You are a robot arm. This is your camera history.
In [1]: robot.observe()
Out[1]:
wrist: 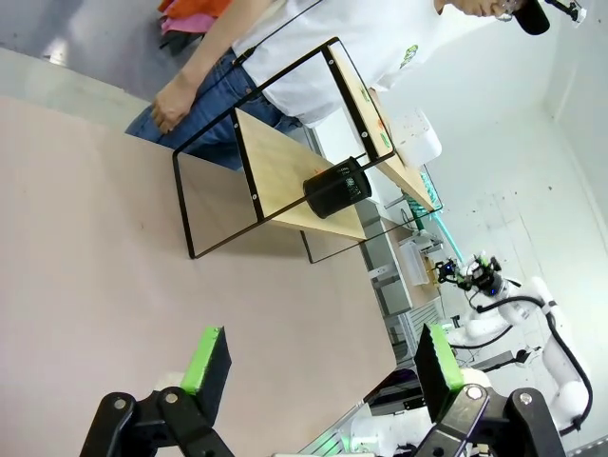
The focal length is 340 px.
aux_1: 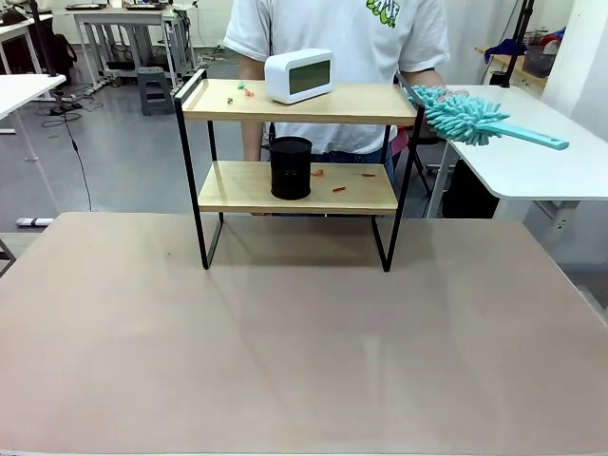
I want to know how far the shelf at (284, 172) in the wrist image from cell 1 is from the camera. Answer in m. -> Approx. 0.58 meters.
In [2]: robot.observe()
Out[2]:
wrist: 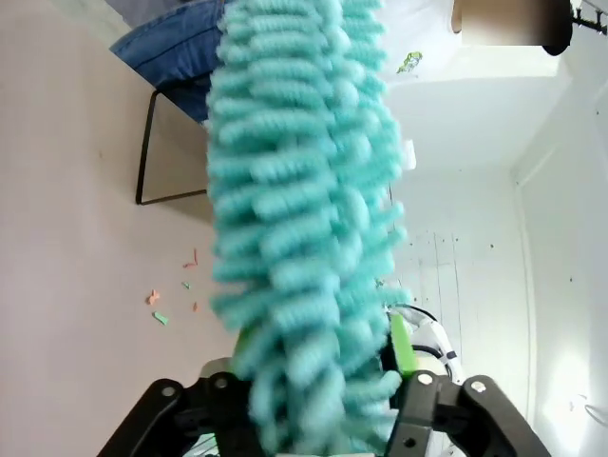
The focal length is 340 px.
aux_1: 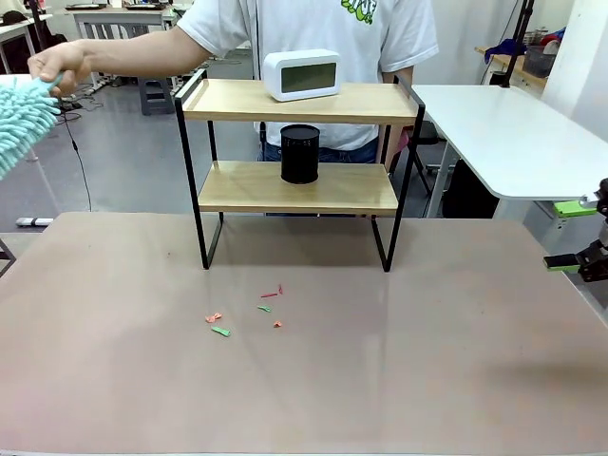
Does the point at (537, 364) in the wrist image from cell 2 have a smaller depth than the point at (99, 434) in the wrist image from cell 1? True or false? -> False.
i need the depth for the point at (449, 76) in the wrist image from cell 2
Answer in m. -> Approx. 2.16 meters.
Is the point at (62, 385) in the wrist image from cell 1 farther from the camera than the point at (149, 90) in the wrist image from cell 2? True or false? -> False.
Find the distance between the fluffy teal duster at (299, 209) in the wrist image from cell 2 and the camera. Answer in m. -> Approx. 0.11 meters.
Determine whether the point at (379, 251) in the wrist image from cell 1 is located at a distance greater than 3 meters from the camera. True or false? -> False.
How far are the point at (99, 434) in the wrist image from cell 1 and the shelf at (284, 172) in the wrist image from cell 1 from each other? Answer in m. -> Approx. 0.53 meters.
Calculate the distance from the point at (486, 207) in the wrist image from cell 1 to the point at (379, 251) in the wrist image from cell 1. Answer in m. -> Approx. 2.06 meters.
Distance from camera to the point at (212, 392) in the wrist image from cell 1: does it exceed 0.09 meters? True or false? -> True.
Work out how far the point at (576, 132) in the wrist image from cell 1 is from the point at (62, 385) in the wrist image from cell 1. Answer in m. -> Approx. 4.02 meters.
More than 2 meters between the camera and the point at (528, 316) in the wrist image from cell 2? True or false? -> True.
